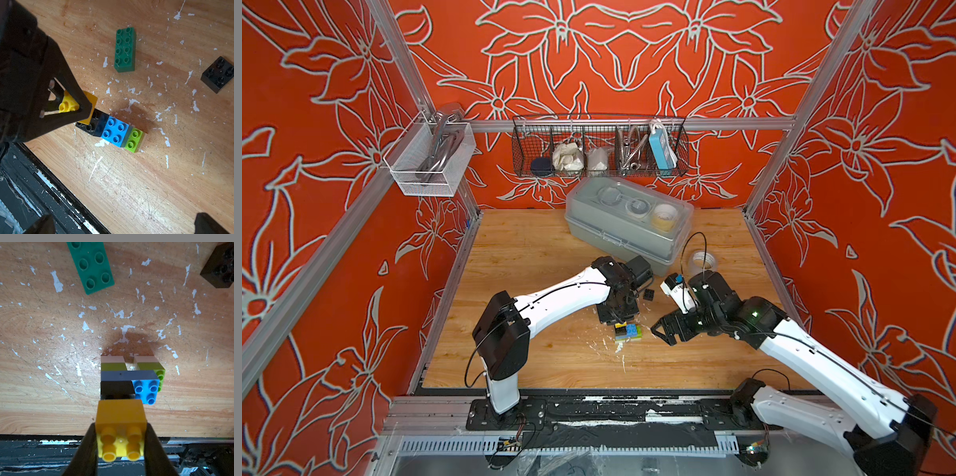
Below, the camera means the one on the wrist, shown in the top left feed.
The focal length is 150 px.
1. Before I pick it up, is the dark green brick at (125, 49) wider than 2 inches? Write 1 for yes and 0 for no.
0
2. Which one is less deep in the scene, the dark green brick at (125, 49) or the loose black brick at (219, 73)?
It looks like the loose black brick is nearer.
